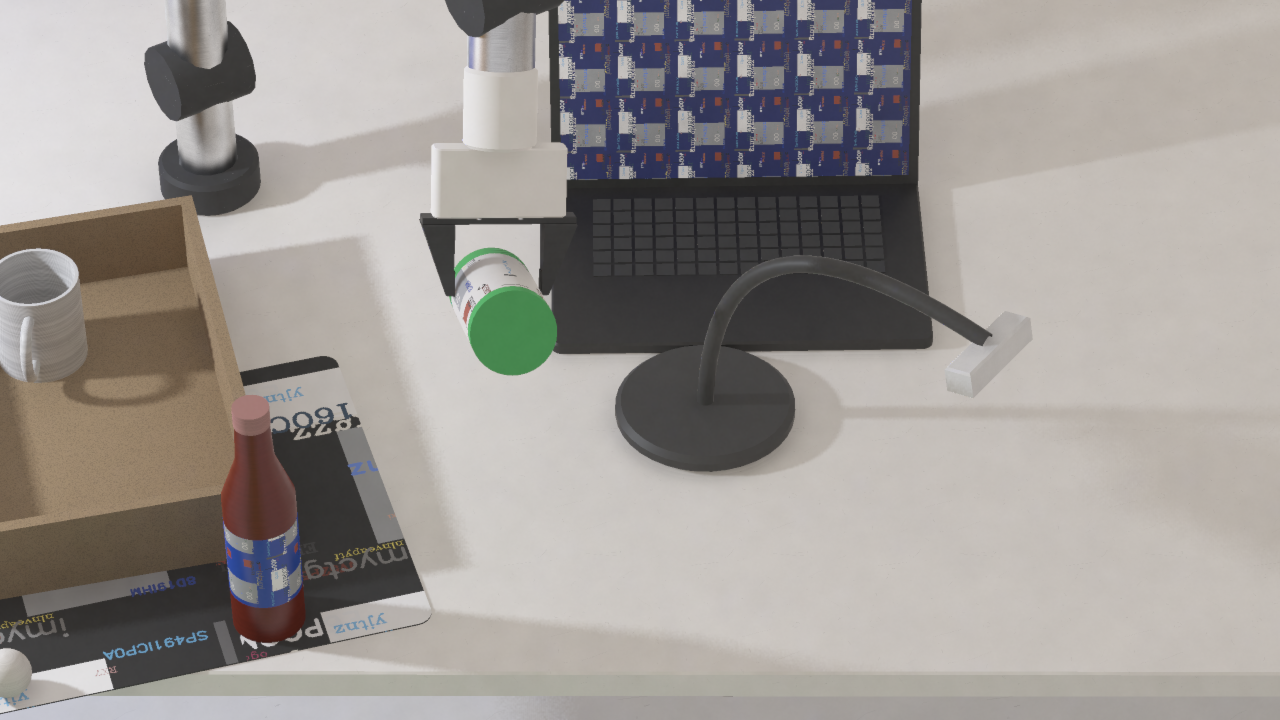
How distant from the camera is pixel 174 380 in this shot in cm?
369.8

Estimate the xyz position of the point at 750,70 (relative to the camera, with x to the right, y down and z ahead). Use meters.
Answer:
(0.101, -0.264, 3.839)

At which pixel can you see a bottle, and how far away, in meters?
[503, 312], 3.321 meters

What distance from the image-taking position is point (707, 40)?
12.552 feet

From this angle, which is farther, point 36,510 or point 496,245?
point 496,245

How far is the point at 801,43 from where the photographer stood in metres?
3.828

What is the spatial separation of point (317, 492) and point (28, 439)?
10.33 inches

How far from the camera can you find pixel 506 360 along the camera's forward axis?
333.1 centimetres

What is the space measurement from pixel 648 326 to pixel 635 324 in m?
0.012

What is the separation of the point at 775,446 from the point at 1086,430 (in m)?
0.272

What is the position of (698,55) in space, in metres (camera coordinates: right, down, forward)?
(0.053, -0.277, 3.832)

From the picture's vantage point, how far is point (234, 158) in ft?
12.731

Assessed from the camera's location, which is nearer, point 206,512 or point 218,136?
point 206,512

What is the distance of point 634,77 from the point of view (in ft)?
12.601

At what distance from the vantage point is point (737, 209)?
3863 millimetres

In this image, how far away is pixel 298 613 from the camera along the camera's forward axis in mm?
3451

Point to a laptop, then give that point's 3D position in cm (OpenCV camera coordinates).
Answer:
[737,171], at (9.0, -17.4, 388.2)

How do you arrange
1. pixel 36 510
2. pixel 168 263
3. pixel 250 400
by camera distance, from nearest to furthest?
1. pixel 250 400
2. pixel 36 510
3. pixel 168 263

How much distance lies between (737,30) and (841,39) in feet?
0.312
